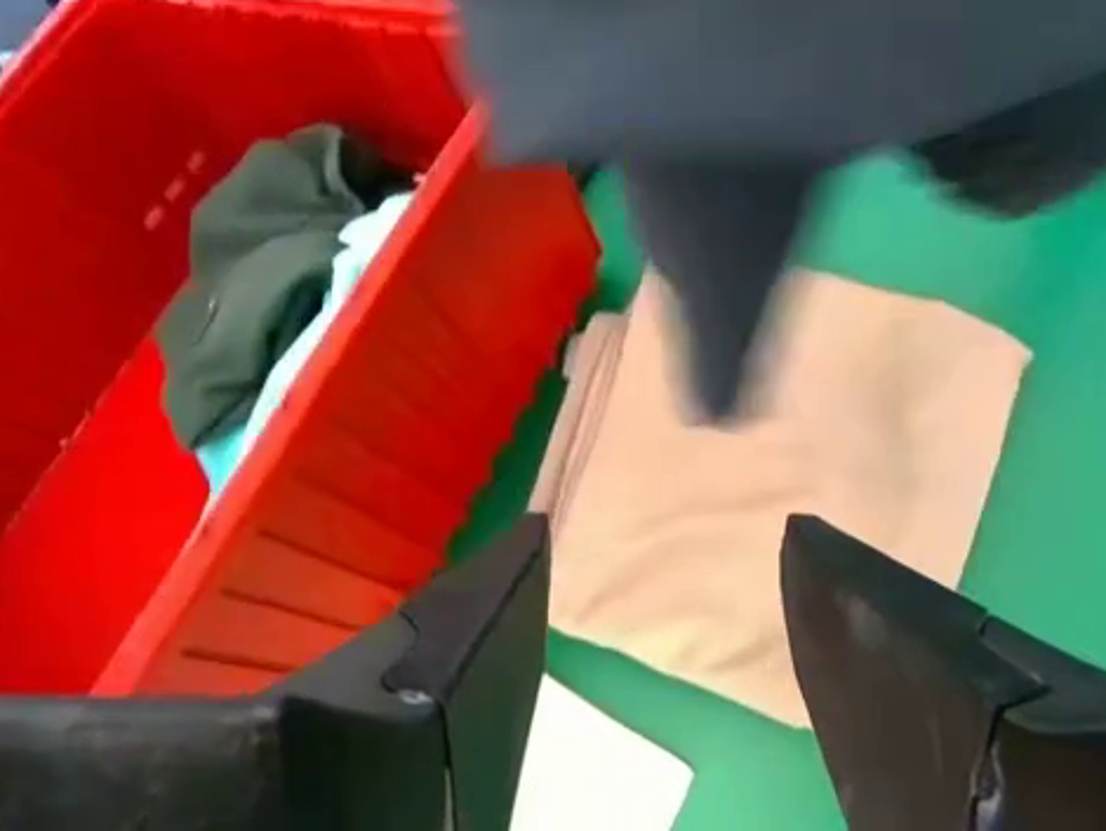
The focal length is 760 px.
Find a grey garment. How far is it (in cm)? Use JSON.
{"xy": [274, 210], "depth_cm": 57.7}
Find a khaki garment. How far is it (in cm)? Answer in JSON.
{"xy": [871, 439], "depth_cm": 46.3}
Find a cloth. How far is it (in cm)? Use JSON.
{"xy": [603, 782], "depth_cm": 44.7}
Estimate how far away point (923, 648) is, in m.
0.068
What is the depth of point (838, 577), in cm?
8.5
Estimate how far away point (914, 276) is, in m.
0.514
